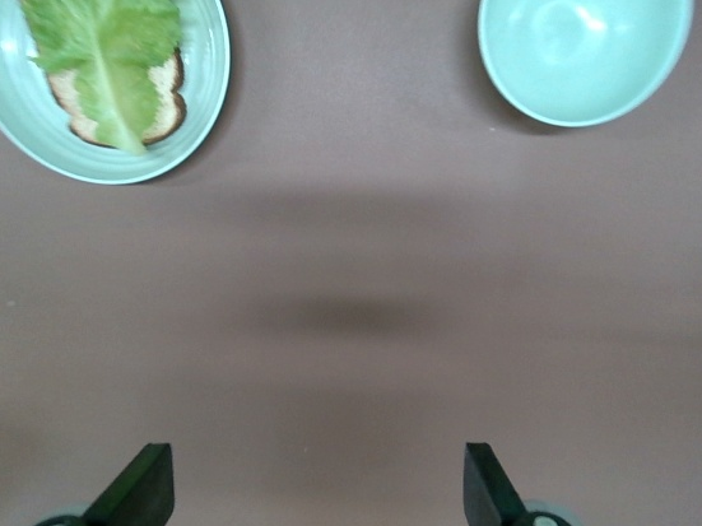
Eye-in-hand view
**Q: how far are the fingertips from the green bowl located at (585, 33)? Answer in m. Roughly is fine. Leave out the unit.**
0.35

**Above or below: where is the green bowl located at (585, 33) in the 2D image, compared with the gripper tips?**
above

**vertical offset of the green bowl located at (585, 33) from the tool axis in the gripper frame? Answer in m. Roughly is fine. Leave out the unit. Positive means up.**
0.22

